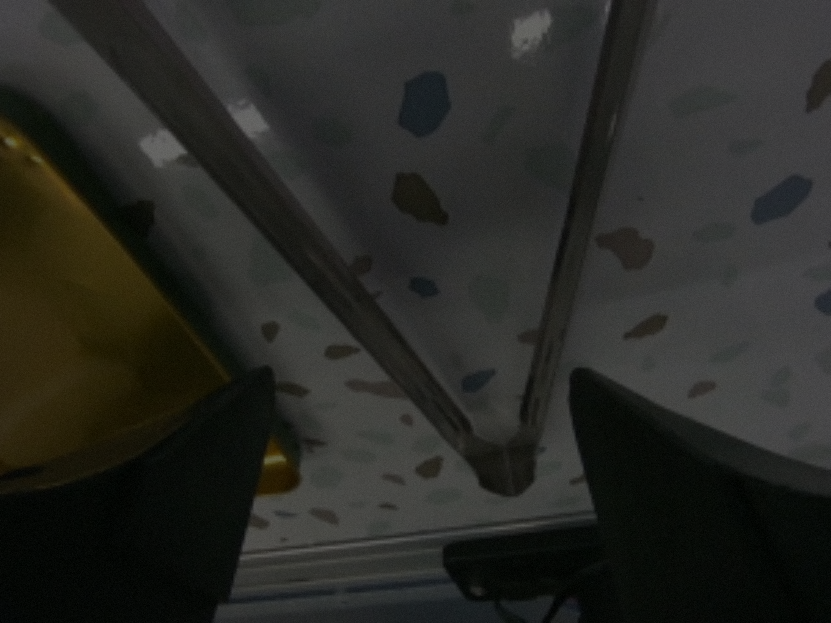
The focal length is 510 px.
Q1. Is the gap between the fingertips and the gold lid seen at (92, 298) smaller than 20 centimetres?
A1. Yes.

